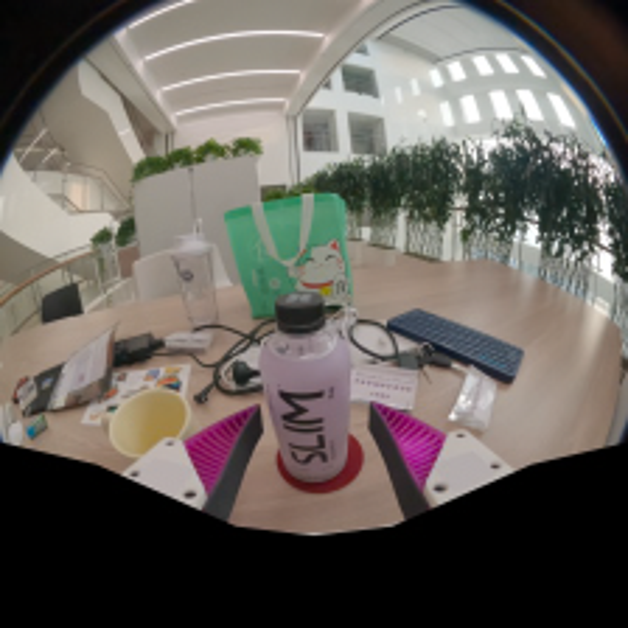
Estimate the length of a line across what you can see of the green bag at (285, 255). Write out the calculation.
True size ≈ 23.5 cm
Edges: (237, 263), (345, 247)
Size in the image = √((345 − 237)² + (263 − 247)²) = 109 px
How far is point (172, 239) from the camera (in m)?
2.442
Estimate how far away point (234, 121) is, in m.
4.959
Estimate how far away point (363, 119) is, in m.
4.640
